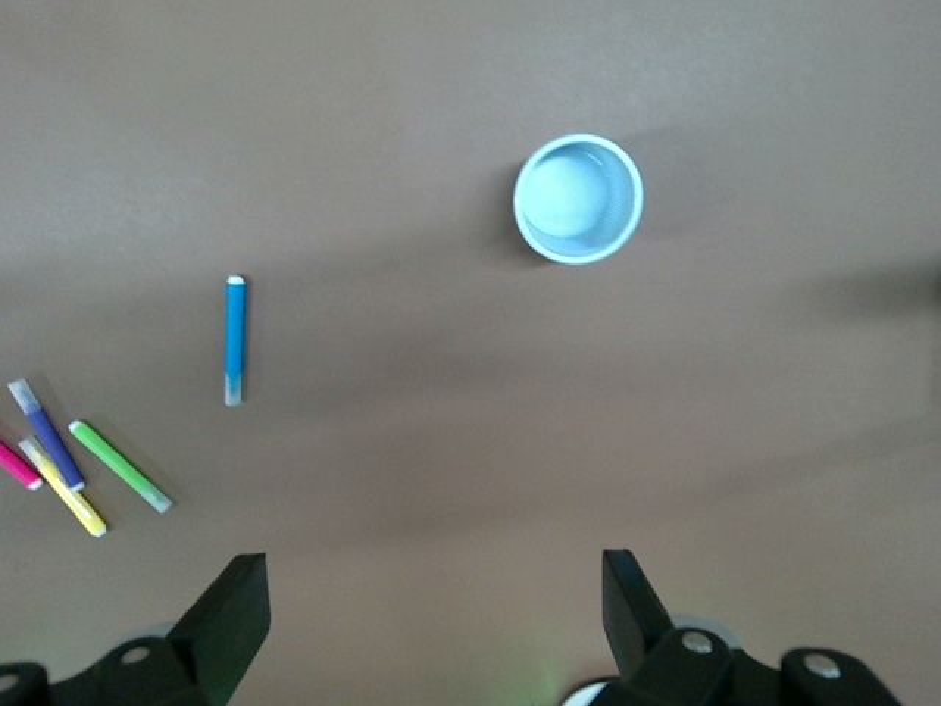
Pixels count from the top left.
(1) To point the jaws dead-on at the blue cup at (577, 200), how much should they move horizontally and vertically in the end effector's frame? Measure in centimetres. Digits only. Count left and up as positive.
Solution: (-10.2, 15.4)
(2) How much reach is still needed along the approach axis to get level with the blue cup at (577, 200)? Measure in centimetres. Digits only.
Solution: 34.2
